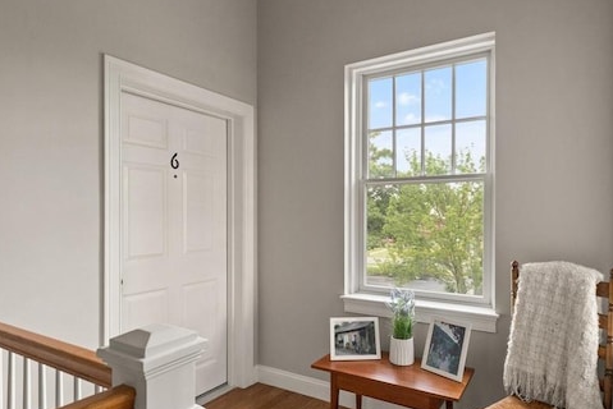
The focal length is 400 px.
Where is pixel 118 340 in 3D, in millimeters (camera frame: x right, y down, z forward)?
(-371, 272, 820)

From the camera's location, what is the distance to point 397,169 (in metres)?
2.49

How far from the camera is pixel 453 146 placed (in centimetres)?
228

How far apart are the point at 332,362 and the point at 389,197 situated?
1059 millimetres

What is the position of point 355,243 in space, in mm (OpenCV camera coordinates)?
(330, 261, 2618)

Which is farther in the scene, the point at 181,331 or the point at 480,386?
the point at 480,386

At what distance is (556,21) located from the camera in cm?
189

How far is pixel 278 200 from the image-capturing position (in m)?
2.88

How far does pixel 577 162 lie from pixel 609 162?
0.13 m

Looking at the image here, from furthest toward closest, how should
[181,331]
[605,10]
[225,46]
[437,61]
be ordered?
[225,46], [437,61], [605,10], [181,331]

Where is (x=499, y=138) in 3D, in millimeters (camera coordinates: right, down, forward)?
(1031, -351, 2038)

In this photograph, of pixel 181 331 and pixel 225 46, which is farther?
pixel 225 46

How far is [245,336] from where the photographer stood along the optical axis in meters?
2.87

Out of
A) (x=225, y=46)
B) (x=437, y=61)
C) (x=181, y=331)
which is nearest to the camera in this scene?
(x=181, y=331)

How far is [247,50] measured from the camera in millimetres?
2941

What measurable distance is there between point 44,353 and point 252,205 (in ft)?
6.31

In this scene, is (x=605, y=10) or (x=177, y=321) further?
(x=177, y=321)

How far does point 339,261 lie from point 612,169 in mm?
1577

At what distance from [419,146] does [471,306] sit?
100cm

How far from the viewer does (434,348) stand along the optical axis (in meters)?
2.06

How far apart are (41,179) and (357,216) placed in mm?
1689

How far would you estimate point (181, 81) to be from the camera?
2.48m

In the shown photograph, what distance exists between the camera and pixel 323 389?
2.63 metres
